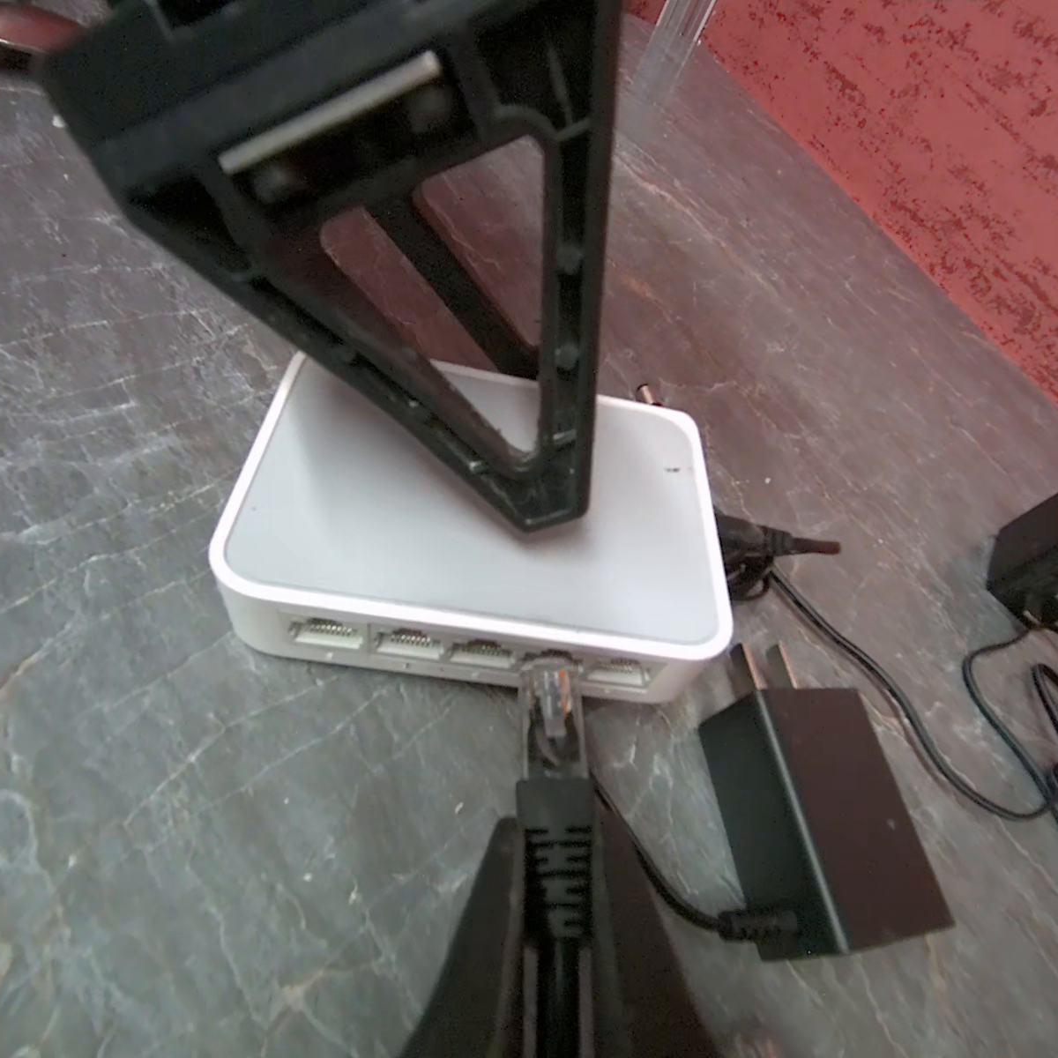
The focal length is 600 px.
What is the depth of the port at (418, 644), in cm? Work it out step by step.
Real size ≈ 1.3 cm
Endpoints: (378, 639), (444, 648)
Apparent size = sqrt((444 - 378)^2 + (648 - 639)^2) = 67 px
Depth = focal length * real size / apparent size = 600 * 1.3 / 67 = 11.6 cm
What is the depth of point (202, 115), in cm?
6.7
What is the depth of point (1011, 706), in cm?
21.4
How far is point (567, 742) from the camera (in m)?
0.107
